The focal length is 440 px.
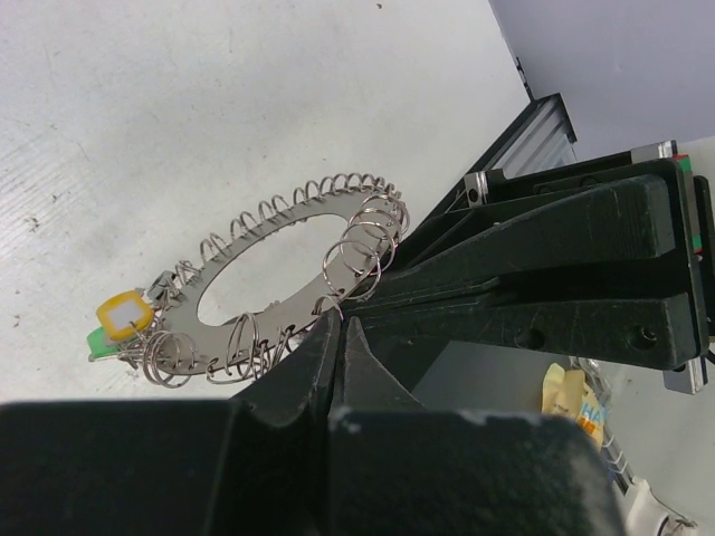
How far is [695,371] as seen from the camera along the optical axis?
13.7 cm

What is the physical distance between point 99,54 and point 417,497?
0.454 meters

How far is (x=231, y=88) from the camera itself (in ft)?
1.425

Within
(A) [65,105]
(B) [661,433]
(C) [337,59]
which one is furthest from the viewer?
(B) [661,433]

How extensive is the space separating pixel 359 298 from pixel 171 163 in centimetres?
31.1

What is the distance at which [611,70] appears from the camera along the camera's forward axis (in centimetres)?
64.2

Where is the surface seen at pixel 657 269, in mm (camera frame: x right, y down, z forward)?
(90, -1, 130)

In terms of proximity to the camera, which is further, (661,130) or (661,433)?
(661,433)

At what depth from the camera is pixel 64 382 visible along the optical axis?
37.1 centimetres

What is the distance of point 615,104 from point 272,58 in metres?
0.537

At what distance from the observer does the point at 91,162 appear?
37.2 cm

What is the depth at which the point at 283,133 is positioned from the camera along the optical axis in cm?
46.8

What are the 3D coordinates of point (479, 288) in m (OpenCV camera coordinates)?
(0.044, 0.005, 0.154)

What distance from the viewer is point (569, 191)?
140 millimetres

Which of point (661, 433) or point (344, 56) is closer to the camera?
point (344, 56)

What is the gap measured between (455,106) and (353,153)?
0.188m

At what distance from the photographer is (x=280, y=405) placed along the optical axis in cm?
7.4

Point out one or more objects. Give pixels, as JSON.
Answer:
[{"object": "keys", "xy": [121, 317]}]
